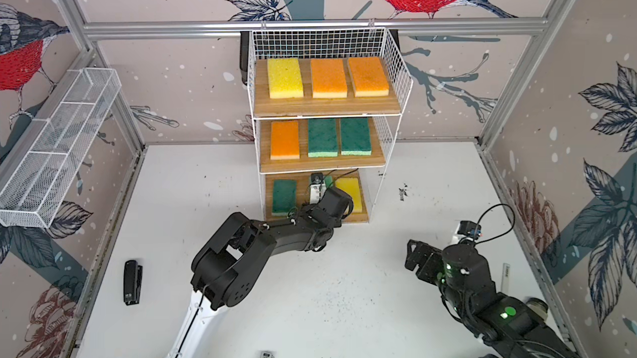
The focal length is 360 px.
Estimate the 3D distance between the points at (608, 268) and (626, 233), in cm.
9.4
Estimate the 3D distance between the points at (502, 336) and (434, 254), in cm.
19.0
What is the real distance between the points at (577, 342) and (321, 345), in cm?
61.9
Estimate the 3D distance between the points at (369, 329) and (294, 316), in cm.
17.5
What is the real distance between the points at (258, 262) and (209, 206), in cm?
55.1
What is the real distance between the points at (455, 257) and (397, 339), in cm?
32.9
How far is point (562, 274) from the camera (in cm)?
91.8
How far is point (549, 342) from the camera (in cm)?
52.4
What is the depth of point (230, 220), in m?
0.606
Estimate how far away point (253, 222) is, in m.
0.620
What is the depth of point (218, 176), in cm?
113.9
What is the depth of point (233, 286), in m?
0.557
